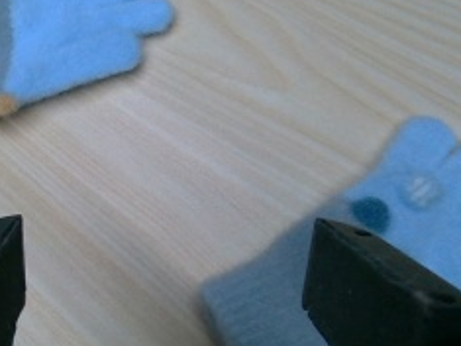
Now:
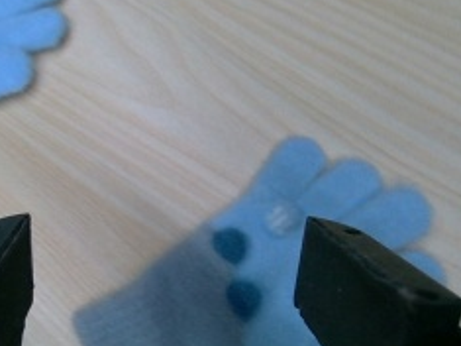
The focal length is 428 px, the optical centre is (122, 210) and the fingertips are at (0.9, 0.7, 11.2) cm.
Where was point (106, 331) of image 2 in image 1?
[244, 300]
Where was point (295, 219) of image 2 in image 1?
[438, 189]
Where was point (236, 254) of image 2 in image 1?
[380, 223]
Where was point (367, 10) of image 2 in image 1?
out of view
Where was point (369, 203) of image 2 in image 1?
out of view
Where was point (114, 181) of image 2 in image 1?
[229, 158]
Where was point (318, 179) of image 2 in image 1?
[453, 155]
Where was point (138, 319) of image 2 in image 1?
[277, 288]
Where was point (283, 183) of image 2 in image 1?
[416, 158]
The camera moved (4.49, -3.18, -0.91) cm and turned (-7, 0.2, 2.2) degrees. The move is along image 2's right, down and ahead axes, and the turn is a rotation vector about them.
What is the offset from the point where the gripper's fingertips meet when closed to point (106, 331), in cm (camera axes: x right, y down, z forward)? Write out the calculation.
In image 1: (244, 300)
Lens distortion: small
With the camera's turn undone = (244, 300) rotated by (7, -0.2, -2.2) degrees = (243, 242)
Shift in x = 243 - 106 = 137 px
Pixels from centre = 243 - 122 = 121 px
Depth = (focal length × move right - pixels from centre × move ahead) / shift = (428 × 4.49 - 121 × (-0.91)) / 137 = (1921.72 - (-110.11)) / 137 = 2031.83 / 137 = 14.8 cm
Right of the camera = (x - centre x) × depth / focal length = (106 - 122) × 14.8 / 428 = -0.6 cm
Down from the camera = (y - centre y) × depth / focal length = (331 - 210) × 14.8 / 428 = 4.2 cm
Offset = (right, down, depth) - fingertips = (-0.6, 4.2, 14.8) - (0.9, 0.7, 11.2) = (-1.5, 3.5, 3.6) cm
Between the fingers? no
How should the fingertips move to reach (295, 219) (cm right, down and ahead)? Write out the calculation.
In image 1: (438, 189)
Lens distortion: small
With the camera's turn undone = (438, 189) rotated by (7, -0.2, -2.2) degrees = (438, 124)
Shift in x = 438 - 295 = 143 px
Pixels from centre = 438 - 122 = 316 px
Depth = (focal length × move right - pixels from centre × move ahead) / shift = (428 × 4.49 - 316 × (-0.91)) / 143 = (1921.72 - (-287.56)) / 143 = 2209.28 / 143 = 15.4 cm
Right of the camera = (x - centre x) × depth / focal length = (295 - 122) × 15.4 / 428 = 6.2 cm
Down from the camera = (y - centre y) × depth / focal length = (219 - 210) × 15.4 / 428 = 0.3 cm
Offset = (right, down, depth) - fingertips = (6.2, 0.3, 15.4) - (0.9, 0.7, 11.2) = (5.3, -0.4, 4.2) cm
Between the fingers? no
